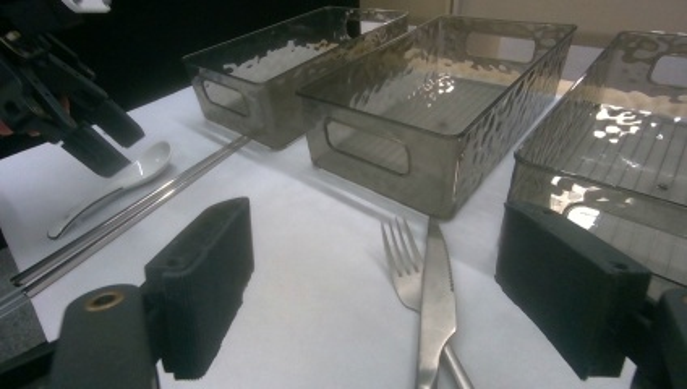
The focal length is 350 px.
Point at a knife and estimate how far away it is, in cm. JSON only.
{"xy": [438, 312], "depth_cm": 20.7}
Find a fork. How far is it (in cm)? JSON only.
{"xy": [404, 258], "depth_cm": 25.0}
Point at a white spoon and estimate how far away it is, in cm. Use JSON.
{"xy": [146, 167], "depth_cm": 37.8}
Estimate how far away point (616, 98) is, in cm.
36.6
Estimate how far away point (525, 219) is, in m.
0.085
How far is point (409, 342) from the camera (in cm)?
20.3
